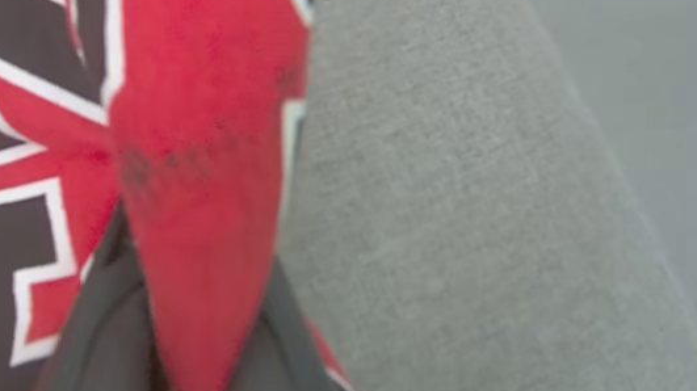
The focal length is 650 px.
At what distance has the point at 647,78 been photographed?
0.66 meters

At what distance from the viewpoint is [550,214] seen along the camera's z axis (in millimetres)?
213

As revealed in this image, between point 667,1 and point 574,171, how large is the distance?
0.55 m

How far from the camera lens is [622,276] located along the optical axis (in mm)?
214

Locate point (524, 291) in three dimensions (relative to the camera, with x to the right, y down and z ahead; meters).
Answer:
(0.048, 0.027, 0.204)

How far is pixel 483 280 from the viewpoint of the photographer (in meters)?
0.20

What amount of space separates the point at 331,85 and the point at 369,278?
0.06m

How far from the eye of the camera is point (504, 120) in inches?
8.55

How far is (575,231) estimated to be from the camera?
0.21 meters

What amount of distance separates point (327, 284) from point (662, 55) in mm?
583

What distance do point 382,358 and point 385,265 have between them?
0.03 m

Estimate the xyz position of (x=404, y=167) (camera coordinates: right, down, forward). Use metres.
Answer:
(0.016, -0.009, 0.204)

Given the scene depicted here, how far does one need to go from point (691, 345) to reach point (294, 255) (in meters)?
0.12

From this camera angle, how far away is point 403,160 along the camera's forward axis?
204 millimetres

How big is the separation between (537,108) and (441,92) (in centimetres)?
3.1

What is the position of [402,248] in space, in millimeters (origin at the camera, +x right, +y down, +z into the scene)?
(14, 15, 197)

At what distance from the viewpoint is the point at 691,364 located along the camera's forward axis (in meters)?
0.21

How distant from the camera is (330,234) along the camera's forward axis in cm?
19.1
